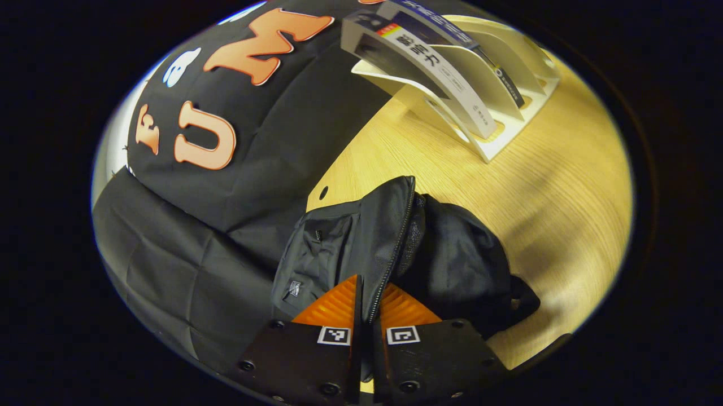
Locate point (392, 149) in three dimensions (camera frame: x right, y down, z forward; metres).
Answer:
(0.072, -0.142, 0.378)

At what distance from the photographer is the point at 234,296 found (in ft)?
2.095

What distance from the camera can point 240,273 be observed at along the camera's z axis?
704 millimetres

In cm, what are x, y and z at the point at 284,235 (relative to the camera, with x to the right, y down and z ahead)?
(-41.9, 18.5, 92.6)

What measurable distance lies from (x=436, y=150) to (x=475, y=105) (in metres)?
0.120

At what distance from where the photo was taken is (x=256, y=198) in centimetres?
74.5

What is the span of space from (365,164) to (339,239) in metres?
0.253

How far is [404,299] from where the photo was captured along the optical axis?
0.096m

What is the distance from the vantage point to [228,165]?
587 mm

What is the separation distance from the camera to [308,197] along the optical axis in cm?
80.6

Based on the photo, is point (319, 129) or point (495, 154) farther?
point (319, 129)

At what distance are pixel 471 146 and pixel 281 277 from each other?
45.1cm

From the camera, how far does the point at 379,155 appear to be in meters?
0.413

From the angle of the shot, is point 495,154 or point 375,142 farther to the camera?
point 375,142

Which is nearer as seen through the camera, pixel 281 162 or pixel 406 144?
pixel 406 144

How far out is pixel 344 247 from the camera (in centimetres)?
27.6

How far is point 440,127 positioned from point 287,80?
501 millimetres

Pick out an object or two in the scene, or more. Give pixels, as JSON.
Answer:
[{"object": "black fabric schoolbag", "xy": [395, 248]}, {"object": "wooden table", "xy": [536, 169]}]
